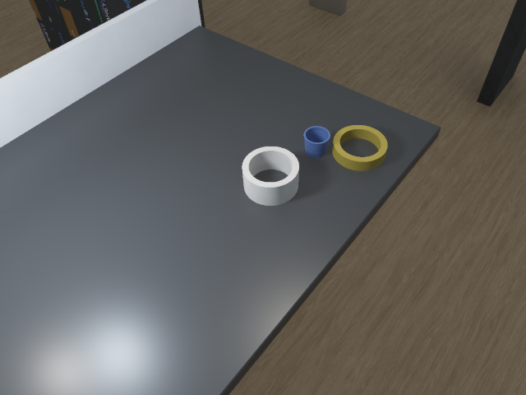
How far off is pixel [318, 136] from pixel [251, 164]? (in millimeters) About 155 millimeters
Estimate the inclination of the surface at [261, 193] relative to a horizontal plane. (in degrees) About 90°
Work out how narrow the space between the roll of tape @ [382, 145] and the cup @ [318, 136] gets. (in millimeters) About 8 millimeters
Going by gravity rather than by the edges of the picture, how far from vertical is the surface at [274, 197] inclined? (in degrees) About 0°
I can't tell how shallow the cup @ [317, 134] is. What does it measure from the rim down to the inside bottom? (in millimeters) About 37 millimeters
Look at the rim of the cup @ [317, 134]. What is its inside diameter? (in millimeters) About 42 millimeters
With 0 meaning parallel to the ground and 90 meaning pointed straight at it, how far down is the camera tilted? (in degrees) About 50°
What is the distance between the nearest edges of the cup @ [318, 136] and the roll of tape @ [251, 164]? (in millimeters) About 48 millimeters
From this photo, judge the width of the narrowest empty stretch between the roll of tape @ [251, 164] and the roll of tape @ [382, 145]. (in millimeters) About 86 millimeters
